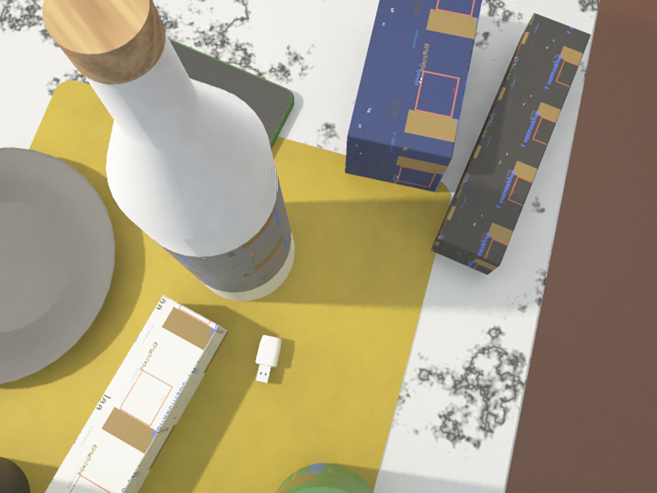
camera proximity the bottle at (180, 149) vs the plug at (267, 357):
the bottle
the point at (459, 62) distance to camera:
42.2 centimetres
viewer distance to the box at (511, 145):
44.5 centimetres
